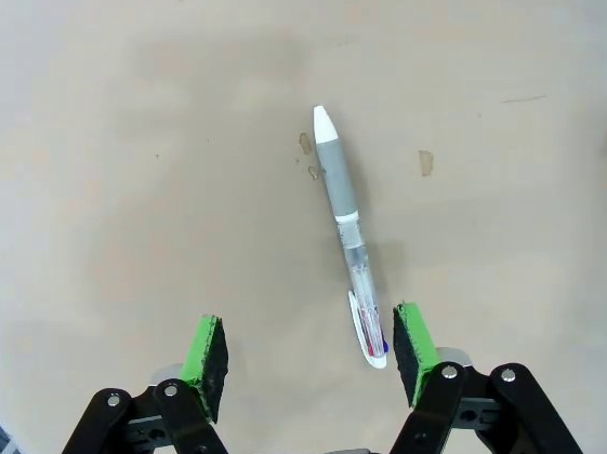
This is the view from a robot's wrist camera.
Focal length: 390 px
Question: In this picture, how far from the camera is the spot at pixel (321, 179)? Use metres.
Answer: 0.184 metres.

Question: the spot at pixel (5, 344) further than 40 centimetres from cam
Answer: no

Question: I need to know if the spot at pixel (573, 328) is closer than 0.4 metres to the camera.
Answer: yes

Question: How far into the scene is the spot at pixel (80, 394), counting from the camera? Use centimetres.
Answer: 23.0 centimetres.

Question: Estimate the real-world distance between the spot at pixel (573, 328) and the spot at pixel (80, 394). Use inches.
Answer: It comes to 13.6 inches.

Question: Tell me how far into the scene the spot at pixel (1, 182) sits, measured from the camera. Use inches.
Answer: About 7.1 inches.

